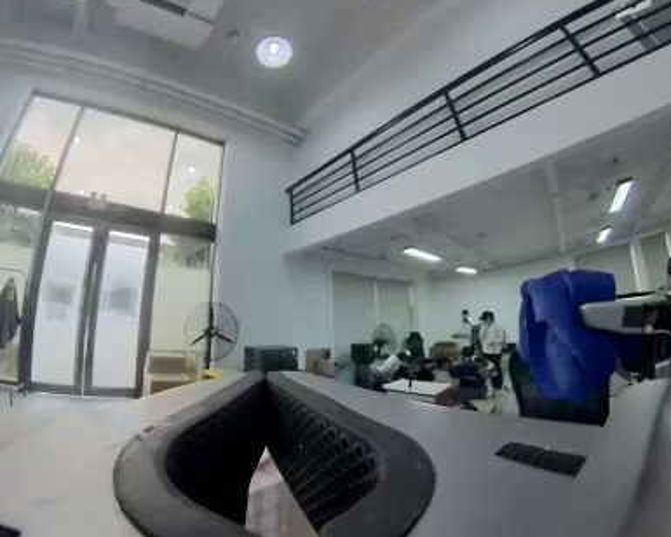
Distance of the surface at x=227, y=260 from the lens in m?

3.85

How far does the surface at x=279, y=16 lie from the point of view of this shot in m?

3.14

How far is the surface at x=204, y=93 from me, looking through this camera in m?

3.39

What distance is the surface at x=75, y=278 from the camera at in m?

2.40

